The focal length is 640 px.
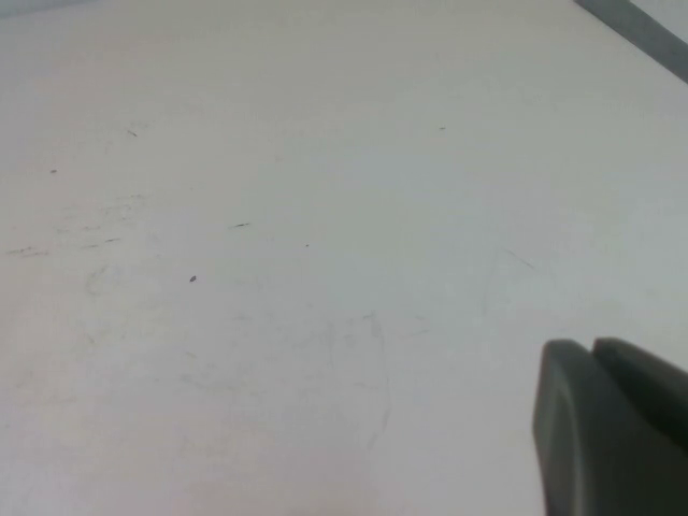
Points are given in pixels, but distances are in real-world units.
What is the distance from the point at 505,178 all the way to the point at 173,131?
238mm

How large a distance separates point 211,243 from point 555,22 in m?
0.344

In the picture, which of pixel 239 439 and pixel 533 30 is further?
pixel 533 30

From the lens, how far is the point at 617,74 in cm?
44.8

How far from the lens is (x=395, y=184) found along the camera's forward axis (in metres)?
0.387

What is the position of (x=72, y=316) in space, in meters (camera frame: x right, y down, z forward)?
(-0.135, 0.027, 0.336)

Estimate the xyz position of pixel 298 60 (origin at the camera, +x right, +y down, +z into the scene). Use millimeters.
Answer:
(-30, -167, 529)

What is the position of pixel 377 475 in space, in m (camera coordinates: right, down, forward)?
(0.017, 0.081, 0.249)

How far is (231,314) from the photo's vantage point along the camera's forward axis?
1.059 ft

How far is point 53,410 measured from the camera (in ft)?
0.955

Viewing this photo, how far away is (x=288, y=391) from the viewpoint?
0.932 feet

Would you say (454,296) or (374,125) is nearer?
(454,296)

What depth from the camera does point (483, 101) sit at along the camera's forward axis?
0.444 metres

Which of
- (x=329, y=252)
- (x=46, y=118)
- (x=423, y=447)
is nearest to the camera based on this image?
(x=423, y=447)

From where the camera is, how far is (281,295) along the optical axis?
329 mm

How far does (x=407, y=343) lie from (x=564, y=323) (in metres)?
0.071

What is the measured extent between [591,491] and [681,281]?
26.4cm

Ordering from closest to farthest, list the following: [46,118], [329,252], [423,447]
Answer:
[423,447] → [329,252] → [46,118]

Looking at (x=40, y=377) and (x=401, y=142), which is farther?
(x=401, y=142)

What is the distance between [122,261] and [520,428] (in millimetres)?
229

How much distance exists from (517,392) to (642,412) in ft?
0.604

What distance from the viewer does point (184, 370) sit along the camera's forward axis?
0.983 feet

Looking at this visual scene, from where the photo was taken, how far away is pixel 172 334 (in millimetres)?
317
